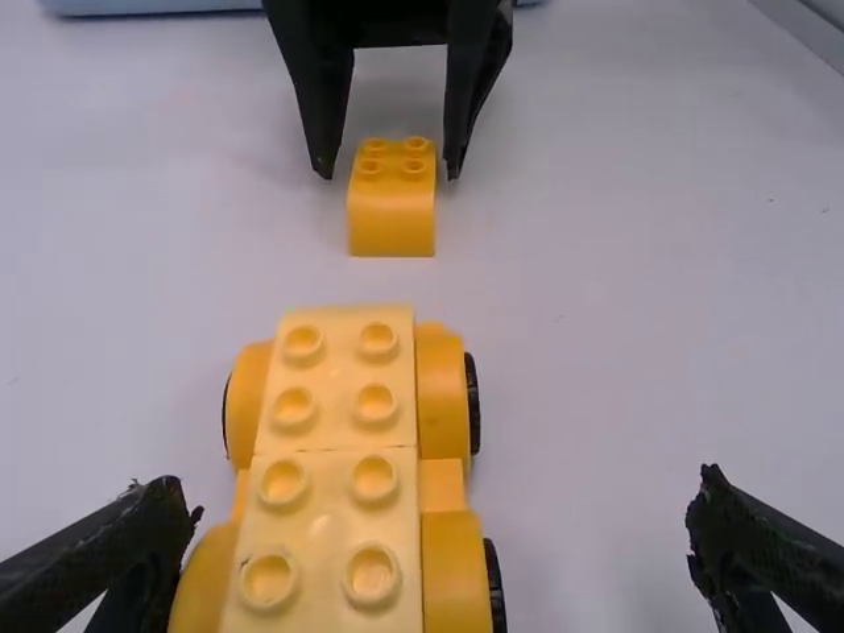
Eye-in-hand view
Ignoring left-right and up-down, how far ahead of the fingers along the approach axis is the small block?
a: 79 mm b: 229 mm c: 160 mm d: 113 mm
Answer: d
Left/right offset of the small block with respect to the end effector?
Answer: Left by 15 mm.
